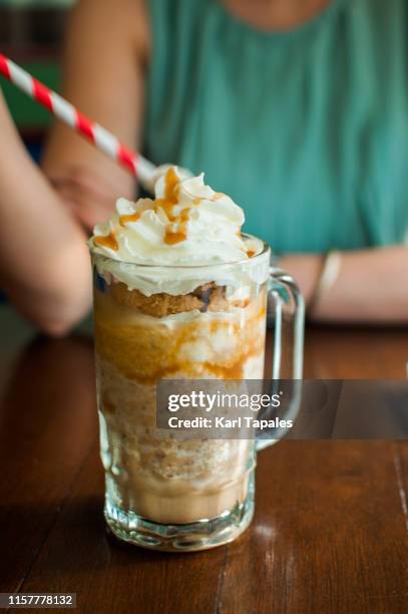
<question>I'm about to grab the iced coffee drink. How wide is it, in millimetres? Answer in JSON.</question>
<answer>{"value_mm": 79}</answer>
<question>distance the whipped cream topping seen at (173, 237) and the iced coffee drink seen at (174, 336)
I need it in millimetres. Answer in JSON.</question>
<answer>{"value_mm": 46}</answer>
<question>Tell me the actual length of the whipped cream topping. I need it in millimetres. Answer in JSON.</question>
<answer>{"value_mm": 79}</answer>
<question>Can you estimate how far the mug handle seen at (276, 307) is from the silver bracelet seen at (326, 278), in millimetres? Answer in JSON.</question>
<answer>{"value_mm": 311}</answer>
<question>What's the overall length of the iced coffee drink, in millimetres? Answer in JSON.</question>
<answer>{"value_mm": 177}</answer>
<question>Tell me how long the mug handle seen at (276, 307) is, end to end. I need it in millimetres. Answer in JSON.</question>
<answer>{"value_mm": 87}</answer>
